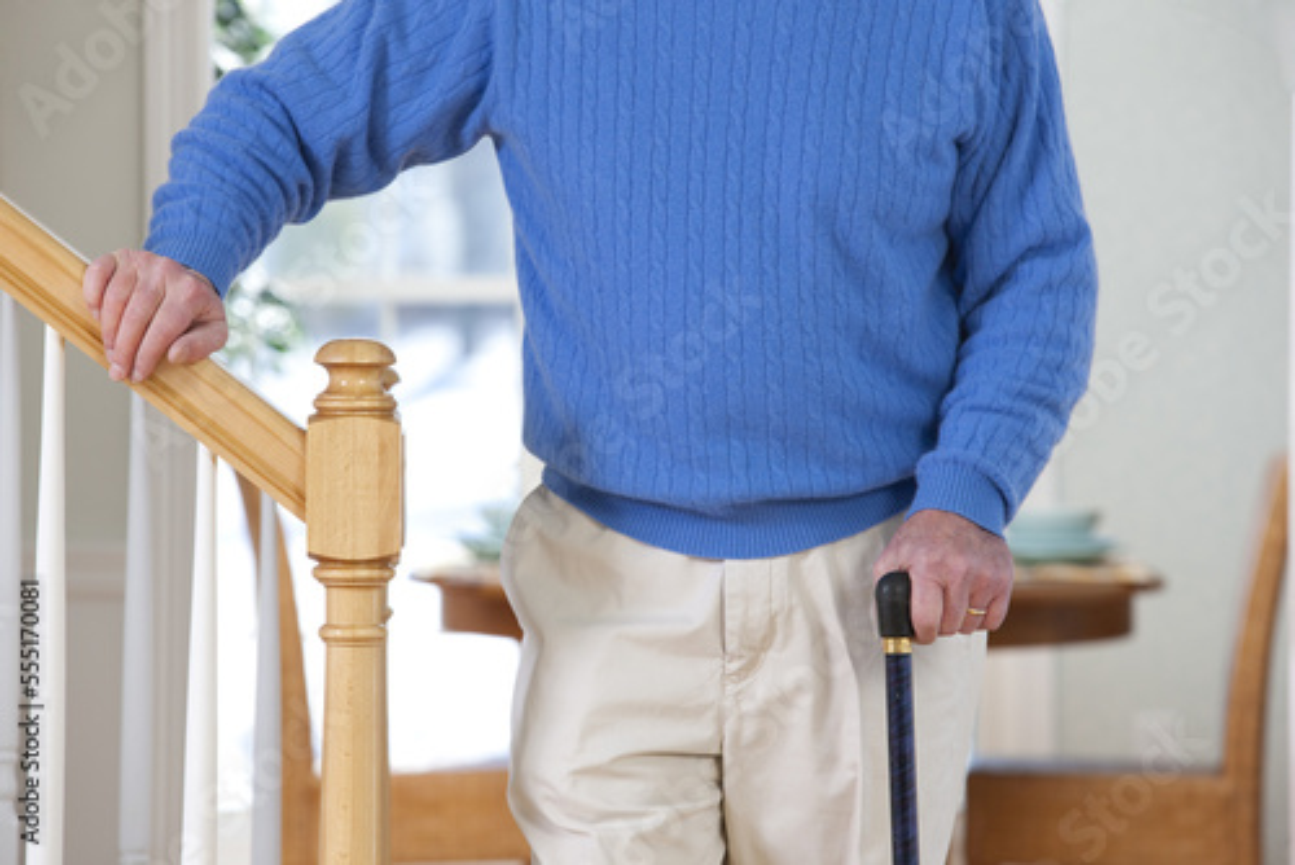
- Is it the case that the sweater cuff at (959, 493) lies farther from the camera than the wooden table at (1026, 622)? Yes or no?
- no
- Quick sanity check: the spot at pixel (698, 71) more than 2 metres out from the camera? Yes or no?
- yes
- What's the depth to the ribbed knit hem at (736, 521)?
- about 2.40 metres
- Of the spot at pixel (208, 330) and the spot at pixel (68, 125), is the latter farther from the camera? Yes or no?
- yes
- how far away is the spot at pixel (879, 470) from the camera in this shot
- about 2.42 metres
- Compute the norm of the vector from the ribbed knit hem at (736, 521) to the wooden table at (1026, 622).
- about 1.75 metres
